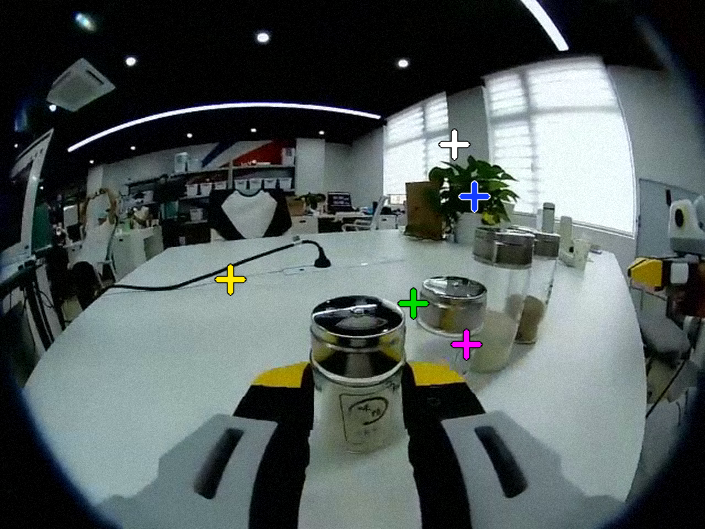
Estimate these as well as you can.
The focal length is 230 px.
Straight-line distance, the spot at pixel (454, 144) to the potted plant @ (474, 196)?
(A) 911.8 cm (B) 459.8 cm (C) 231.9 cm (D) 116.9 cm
(C) 231.9 cm
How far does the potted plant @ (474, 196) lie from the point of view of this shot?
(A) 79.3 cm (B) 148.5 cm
(A) 79.3 cm
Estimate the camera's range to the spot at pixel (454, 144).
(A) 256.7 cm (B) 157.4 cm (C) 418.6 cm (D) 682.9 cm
(A) 256.7 cm
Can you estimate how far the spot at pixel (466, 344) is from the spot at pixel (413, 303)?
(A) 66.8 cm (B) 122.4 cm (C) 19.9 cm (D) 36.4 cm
(C) 19.9 cm
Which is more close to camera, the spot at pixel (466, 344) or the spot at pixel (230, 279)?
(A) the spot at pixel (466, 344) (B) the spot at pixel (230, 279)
(A) the spot at pixel (466, 344)
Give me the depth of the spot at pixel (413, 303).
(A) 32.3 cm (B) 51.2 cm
(A) 32.3 cm
